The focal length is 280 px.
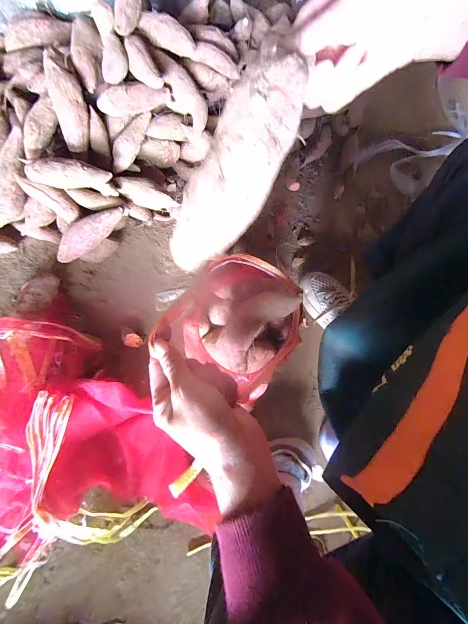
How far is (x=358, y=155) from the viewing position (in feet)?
2.579

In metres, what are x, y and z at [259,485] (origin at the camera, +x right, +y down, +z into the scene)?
(0.017, 0.113, 0.185)

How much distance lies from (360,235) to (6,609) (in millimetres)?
1064

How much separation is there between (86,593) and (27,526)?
0.172 meters

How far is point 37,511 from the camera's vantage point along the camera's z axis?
46.1 centimetres

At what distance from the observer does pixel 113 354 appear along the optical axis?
2.037ft

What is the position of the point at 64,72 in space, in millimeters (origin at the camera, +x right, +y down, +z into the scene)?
(-321, -456, 536)

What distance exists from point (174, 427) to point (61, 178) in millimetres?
577

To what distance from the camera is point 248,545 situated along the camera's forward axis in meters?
0.166

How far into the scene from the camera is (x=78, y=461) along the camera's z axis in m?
0.525

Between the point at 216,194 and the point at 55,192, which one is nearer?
the point at 216,194

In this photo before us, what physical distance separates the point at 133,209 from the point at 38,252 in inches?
10.06

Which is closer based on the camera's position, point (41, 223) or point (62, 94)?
point (62, 94)

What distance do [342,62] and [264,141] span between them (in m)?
0.091

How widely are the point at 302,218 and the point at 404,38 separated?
1.735ft

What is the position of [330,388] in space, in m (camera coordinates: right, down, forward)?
(0.171, 0.134, 0.497)

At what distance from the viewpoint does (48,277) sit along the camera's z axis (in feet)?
2.071

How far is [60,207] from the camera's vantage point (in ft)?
2.005

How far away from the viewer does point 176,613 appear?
20.78 inches

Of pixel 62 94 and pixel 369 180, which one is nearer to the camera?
pixel 62 94

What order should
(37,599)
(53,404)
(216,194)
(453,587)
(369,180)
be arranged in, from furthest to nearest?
1. (369,180)
2. (37,599)
3. (53,404)
4. (216,194)
5. (453,587)

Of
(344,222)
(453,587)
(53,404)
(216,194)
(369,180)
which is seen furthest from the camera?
(369,180)

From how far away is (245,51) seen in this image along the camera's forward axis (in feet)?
2.223
